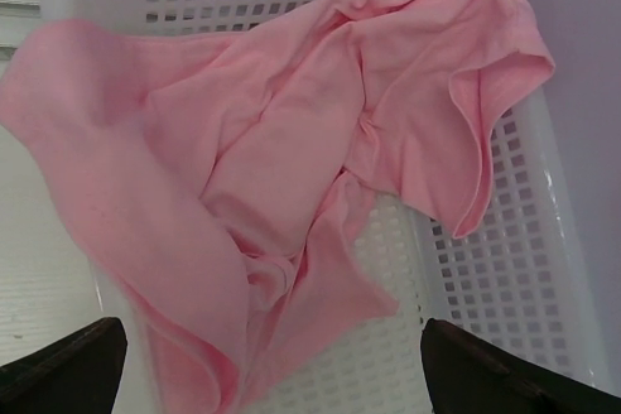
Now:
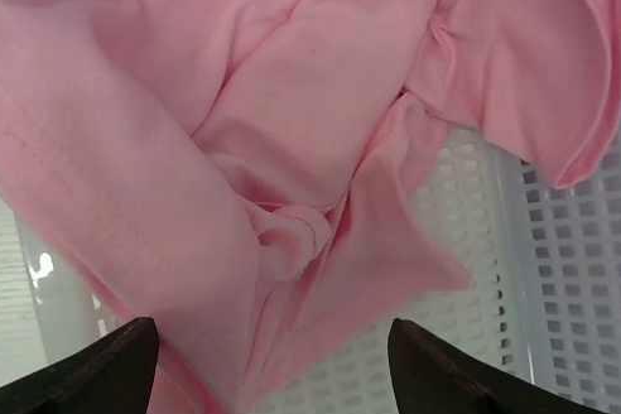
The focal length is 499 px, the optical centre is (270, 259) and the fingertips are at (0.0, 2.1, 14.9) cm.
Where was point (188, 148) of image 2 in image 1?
[203, 213]
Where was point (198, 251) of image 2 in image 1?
[213, 286]
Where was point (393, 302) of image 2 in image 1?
[341, 328]
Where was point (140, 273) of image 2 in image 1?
[178, 302]
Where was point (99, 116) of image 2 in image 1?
[149, 195]
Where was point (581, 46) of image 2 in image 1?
[462, 139]
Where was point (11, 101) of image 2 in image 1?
[95, 186]
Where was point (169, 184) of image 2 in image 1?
[193, 240]
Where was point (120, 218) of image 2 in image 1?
[163, 264]
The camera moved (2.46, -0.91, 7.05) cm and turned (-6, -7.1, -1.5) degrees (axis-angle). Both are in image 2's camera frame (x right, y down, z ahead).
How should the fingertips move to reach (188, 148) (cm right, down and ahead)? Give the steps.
Same point in image 1: (203, 213)
Lens distortion: small
Corrected for the turn = (203, 213) rotated by (6, 7.1, 1.5) degrees = (267, 159)
Parallax in x = 267 - 188 = 79 px
Pixels from centre = 267 - 270 = -3 px
Depth = (focal length × move right - pixels from centre × move ahead) / parallax = (499 × 2.46 - (-3) × 7.05) / 79 = (1227.54 - (-21.15)) / 79 = 1248.69 / 79 = 15.8 cm
Right of the camera = (x - centre x) × depth / focal length = (188 - 270) × 15.8 / 499 = -2.6 cm
Down from the camera = (y - centre y) × depth / focal length = (148 - 259) × 15.8 / 499 = -3.5 cm
Offset = (right, down, depth) - fingertips = (-2.6, -3.5, 15.8) - (0.0, 2.1, 14.9) = (-2.6, -5.6, 0.9) cm
If I closed now, would that point be between the fingertips? no
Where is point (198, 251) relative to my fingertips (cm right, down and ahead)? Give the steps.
Same point in image 1: (213, 286)
Lens distortion: small
Corrected for the turn = (213, 286) rotated by (6, 7.1, 1.5) degrees = (275, 233)
Parallax in x = 275 - 198 = 77 px
Pixels from centre = 275 - 270 = 5 px
Depth = (focal length × move right - pixels from centre × move ahead) / parallax = (499 × 2.46 - 5 × 7.05) / 77 = (1227.54 - 35.25) / 77 = 1192.29 / 77 = 15.5 cm
Right of the camera = (x - centre x) × depth / focal length = (198 - 270) × 15.5 / 499 = -2.2 cm
Down from the camera = (y - centre y) × depth / focal length = (251 - 259) × 15.5 / 499 = -0.2 cm
Offset = (right, down, depth) - fingertips = (-2.2, -0.2, 15.5) - (0.0, 2.1, 14.9) = (-2.2, -2.3, 0.6) cm
If I closed now, would that point be between the fingertips? no
